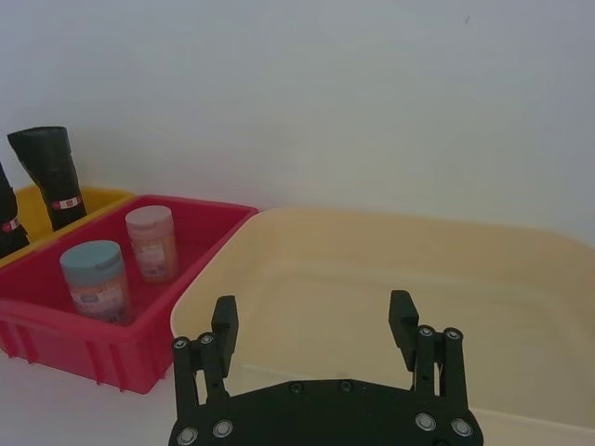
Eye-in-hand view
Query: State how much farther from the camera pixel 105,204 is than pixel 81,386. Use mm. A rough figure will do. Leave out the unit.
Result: 212
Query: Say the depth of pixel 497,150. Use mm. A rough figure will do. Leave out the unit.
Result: 365
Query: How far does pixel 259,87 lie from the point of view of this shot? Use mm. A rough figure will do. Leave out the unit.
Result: 406
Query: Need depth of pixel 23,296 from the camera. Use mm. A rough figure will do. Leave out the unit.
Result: 340
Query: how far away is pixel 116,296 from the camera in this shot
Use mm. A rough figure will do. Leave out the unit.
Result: 335
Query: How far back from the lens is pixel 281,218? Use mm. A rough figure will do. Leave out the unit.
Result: 434
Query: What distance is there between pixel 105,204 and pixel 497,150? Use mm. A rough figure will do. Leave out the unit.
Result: 495
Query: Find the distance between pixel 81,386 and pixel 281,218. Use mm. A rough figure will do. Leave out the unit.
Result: 252
